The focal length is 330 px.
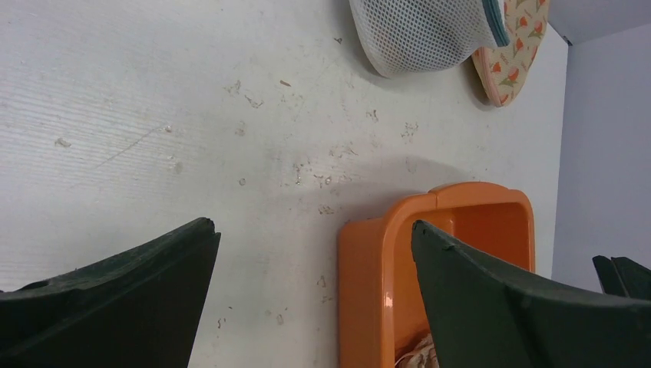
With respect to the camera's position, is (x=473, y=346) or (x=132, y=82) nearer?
(x=473, y=346)

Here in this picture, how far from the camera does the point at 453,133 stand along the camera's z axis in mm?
507

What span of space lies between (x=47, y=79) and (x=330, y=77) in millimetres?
249

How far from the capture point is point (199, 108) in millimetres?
288

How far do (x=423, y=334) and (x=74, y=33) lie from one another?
482mm

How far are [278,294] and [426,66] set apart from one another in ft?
0.942

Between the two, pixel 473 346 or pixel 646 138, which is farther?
pixel 646 138

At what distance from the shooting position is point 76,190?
239 mm

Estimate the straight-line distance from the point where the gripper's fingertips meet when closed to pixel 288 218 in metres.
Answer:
0.195

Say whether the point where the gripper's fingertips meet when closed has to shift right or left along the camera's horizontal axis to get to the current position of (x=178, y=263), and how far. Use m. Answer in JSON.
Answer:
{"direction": "left", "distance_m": 0.043}

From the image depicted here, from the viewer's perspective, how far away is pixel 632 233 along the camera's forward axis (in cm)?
66.9

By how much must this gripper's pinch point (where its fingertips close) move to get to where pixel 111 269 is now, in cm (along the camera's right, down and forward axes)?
(-5.1, 0.4, -6.3)

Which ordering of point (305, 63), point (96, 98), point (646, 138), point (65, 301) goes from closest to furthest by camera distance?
point (65, 301)
point (96, 98)
point (305, 63)
point (646, 138)

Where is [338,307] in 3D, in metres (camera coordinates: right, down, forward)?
(0.016, 0.136, 0.379)

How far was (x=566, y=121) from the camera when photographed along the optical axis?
79.7 centimetres

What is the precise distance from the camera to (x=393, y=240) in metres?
0.277

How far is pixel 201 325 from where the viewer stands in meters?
0.290

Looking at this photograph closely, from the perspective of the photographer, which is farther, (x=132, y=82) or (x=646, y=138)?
(x=646, y=138)

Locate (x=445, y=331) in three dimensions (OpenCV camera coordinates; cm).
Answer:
(3.9, 4.6, 10.7)

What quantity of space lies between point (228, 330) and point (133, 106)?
21.0cm

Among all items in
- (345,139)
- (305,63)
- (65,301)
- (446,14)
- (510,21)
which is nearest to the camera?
(65,301)

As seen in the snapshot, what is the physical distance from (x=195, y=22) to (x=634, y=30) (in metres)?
0.935

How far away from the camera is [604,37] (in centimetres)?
76.8

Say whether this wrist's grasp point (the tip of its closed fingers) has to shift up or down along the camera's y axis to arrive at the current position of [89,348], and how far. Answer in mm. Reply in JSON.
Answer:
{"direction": "down", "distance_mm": 17}

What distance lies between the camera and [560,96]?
2.464 feet

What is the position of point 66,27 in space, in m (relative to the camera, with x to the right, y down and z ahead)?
(-0.184, -0.114, 0.234)

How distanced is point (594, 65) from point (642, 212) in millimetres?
357
